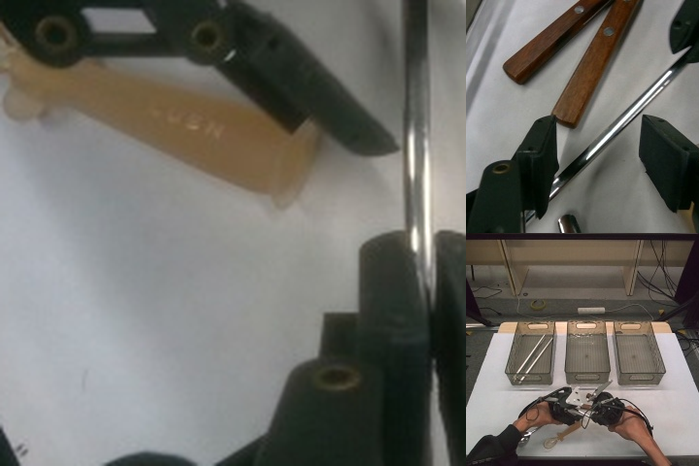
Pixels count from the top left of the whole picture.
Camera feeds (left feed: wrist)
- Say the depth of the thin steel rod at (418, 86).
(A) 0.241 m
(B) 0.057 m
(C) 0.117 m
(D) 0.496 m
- C
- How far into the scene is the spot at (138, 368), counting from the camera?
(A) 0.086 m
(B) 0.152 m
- B
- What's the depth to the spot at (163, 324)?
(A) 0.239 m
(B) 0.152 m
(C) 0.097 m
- B
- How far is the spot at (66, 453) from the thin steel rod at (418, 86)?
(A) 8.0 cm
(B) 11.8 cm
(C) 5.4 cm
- B
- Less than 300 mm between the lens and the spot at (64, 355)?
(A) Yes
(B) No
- A
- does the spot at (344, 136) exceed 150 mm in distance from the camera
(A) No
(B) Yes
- A
